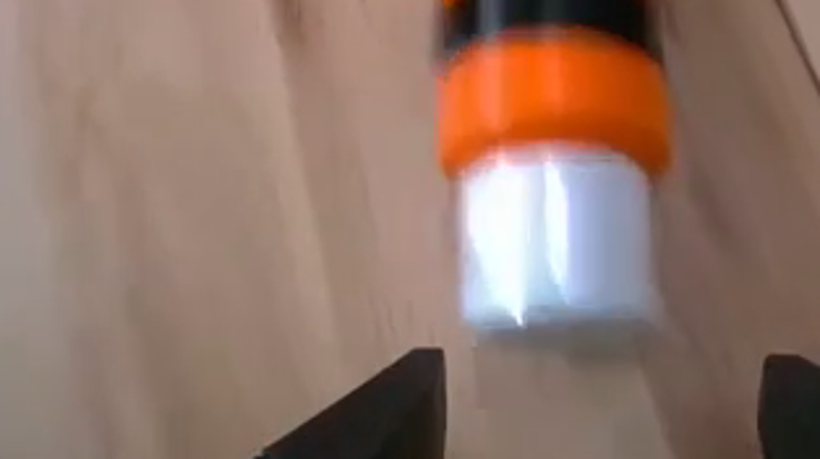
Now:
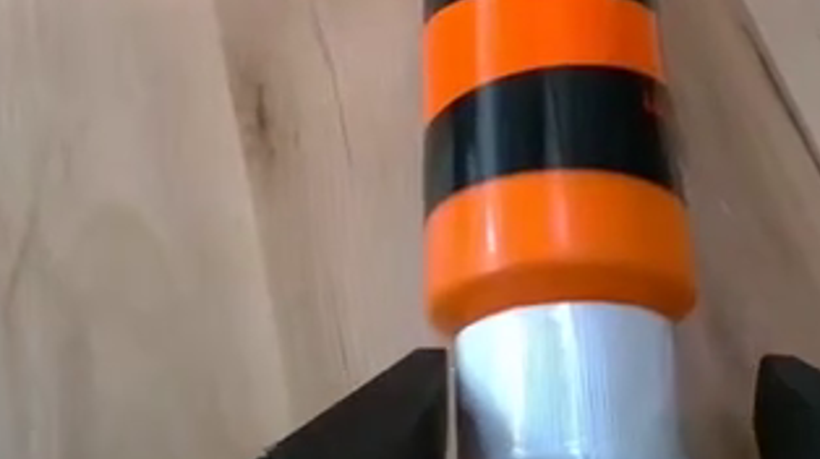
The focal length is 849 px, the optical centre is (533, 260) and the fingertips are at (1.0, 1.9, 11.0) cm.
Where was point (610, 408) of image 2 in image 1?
[592, 242]
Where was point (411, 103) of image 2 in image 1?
out of view
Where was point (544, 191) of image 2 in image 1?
[540, 57]
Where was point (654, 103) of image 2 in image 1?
out of view
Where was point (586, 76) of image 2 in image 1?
out of view
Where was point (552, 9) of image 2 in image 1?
out of view
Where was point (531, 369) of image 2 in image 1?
[524, 208]
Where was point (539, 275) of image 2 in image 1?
[534, 130]
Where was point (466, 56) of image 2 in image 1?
out of view
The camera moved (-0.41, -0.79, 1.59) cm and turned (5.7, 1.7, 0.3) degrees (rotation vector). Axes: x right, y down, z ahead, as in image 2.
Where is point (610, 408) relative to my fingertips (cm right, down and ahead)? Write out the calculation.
In image 1: (592, 242)
Lens distortion: small
Corrected for the turn = (592, 242) rotated by (-5.7, -1.7, -0.3) degrees = (567, 326)
Shift in y = 326 - 408 = -82 px
Pixels from centre = 326 - 260 = 66 px
Depth = (focal length · move down - pixels from centre · move ahead) / shift = (849 · (-0.79) - 66 · 1.59) / (-82) = (-670.71 - 104.94) / (-82) = -775.65 / (-82) = 9.5 cm
Right of the camera = (x - centre x) · depth / focal length = (610 - 533) · 9.5 / 849 = 0.9 cm
Down from the camera = (y - centre y) · depth / focal length = (408 - 260) · 9.5 / 849 = 1.7 cm
From the fingertips = (right, down, depth) - fingertips = (0.9, 1.7, 9.5) - (1.0, 1.9, 11.0) = (-0.1, -0.2, -1.5) cm
Is that point where the fingertips would close? yes
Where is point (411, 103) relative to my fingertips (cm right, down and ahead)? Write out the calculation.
In image 1: out of view, so can't triangulate
Depth ≈ 13.9 cm
Right of the camera = (x - centre x) · depth / focal length = (411 - 533) · 13.9 / 849 = -2.0 cm
Down from the camera = (y - centre y) · depth / focal length = (103 - 260) · 13.9 / 849 = -2.6 cm
From the fingertips = (right, down, depth) - fingertips = (-2.0, -2.6, 13.9) - (1.0, 1.9, 11.0) = (-3.0, -4.5, 2.9) cm
Is that point where the fingertips would close? no
